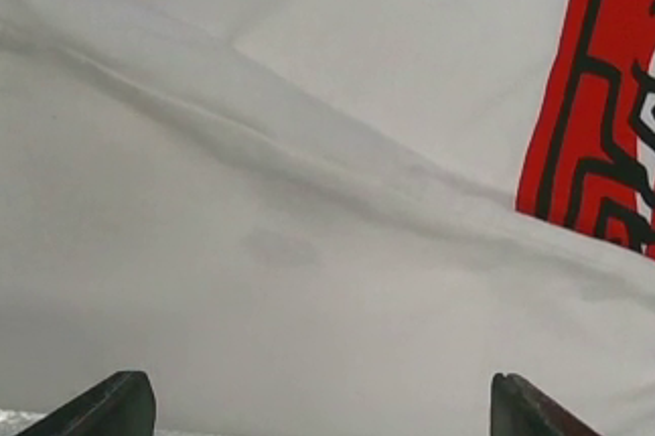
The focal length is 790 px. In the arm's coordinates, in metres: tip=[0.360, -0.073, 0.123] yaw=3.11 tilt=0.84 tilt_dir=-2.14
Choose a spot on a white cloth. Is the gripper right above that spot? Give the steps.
White cloth: at (224, 45)
Where the gripper would land: (148, 285)
Error right in the picture ≈ 0.026 m
Error up in the picture ≈ 0.074 m
Picture right, in the arm's axes = (cos(yaw), sin(yaw)) = (cos(3.11), sin(3.11)) = (-1.000, 0.032)
Picture up, in the arm's axes = (-sin(yaw), cos(yaw)) = (-0.032, -1.000)
Move = error right × picture right + error up × picture up = 0.026 × (-1.000, 0.032) + 0.074 × (-0.032, -1.000) = (-0.028, -0.073) m
Target = tip + move = (0.360, -0.073) + (-0.028, -0.073) = (0.332, -0.146) m
Length of the move = √((-0.028)² + (-0.073)²) = 0.078 m
Lined up (within 0.02 m)? 0.078 ≥ 0.02, so no
